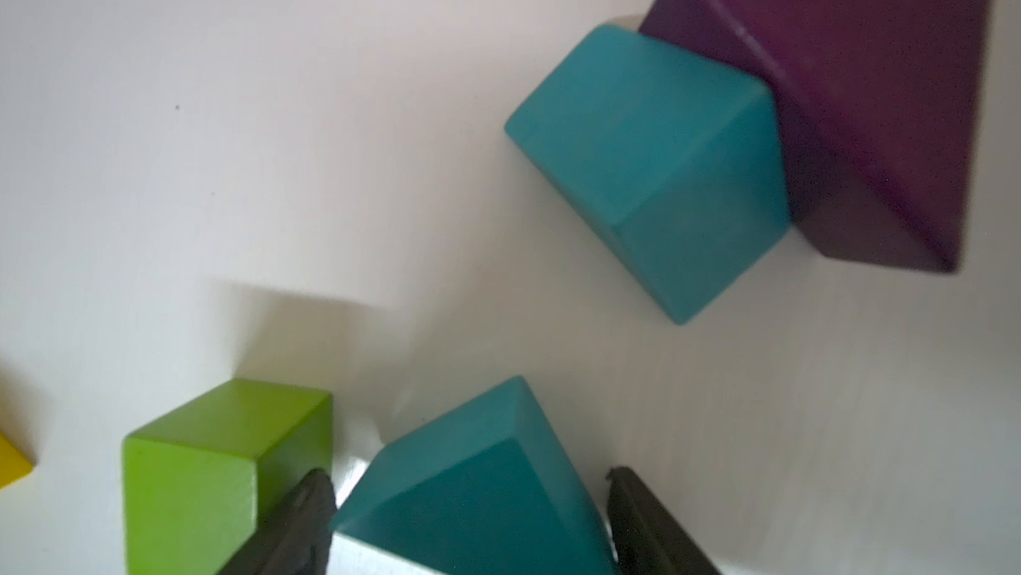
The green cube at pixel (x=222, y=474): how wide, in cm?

3.0 cm

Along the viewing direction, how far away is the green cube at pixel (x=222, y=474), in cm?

7.9 cm

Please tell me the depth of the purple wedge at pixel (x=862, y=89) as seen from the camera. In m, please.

0.058 m

